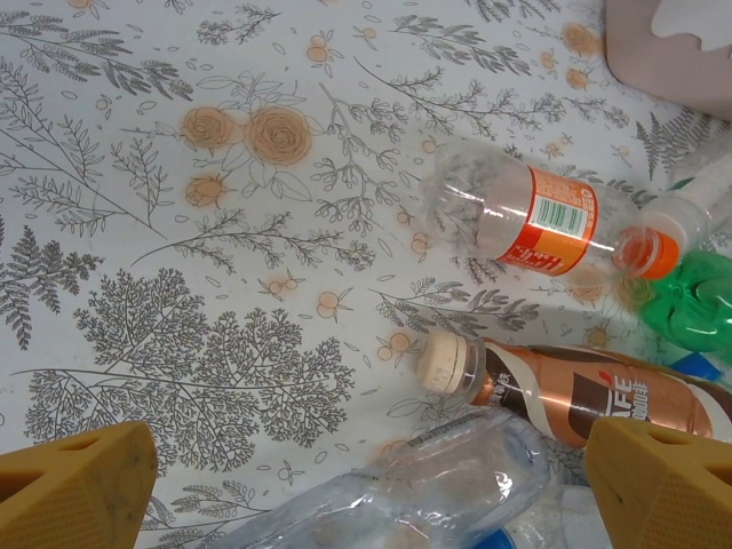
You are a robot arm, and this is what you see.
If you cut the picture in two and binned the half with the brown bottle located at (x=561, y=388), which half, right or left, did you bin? right
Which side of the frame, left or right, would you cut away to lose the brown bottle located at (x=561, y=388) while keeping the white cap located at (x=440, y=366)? right
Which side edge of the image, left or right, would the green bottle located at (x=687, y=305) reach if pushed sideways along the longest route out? left
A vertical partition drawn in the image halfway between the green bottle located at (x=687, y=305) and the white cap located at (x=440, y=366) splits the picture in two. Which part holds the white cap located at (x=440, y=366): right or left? left
